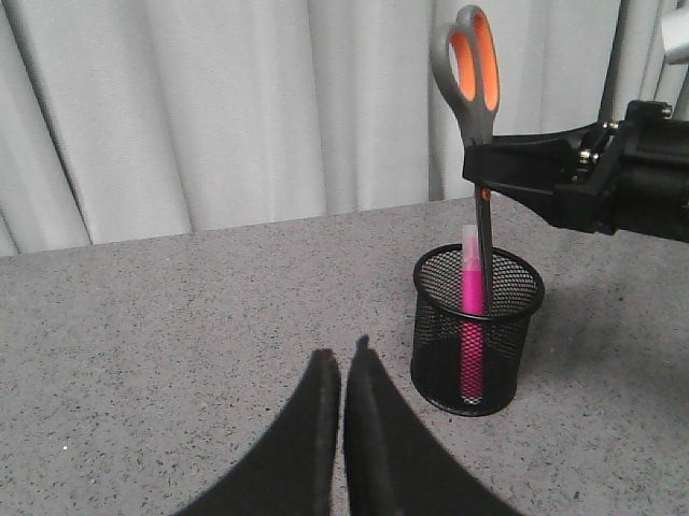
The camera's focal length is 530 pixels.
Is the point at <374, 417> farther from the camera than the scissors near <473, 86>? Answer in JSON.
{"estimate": false}
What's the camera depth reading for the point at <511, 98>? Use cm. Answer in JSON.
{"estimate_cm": 61.5}
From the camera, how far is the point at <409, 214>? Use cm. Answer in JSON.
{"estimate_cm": 64.2}
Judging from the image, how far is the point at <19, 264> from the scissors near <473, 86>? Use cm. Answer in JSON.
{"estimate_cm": 48.5}
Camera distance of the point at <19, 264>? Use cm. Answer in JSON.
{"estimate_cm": 54.6}
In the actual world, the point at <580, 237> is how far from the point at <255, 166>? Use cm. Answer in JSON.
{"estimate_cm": 37.0}
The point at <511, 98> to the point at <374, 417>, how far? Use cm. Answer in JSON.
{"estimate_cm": 59.4}
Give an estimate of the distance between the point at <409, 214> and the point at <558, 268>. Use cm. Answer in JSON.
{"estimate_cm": 18.0}
